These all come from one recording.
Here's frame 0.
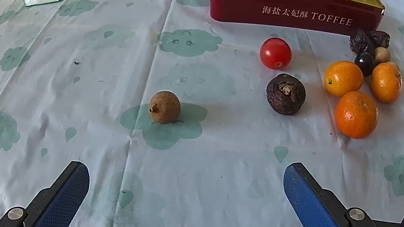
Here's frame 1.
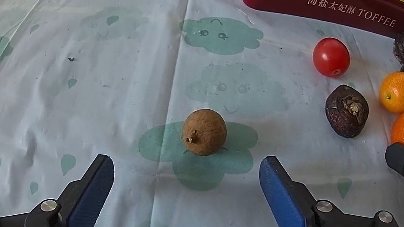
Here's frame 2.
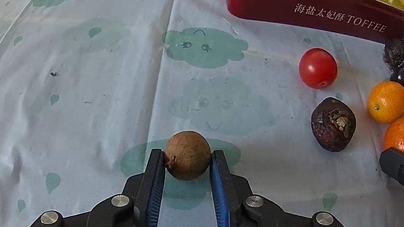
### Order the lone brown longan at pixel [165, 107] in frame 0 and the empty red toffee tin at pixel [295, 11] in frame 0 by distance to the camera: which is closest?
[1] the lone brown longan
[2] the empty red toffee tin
1

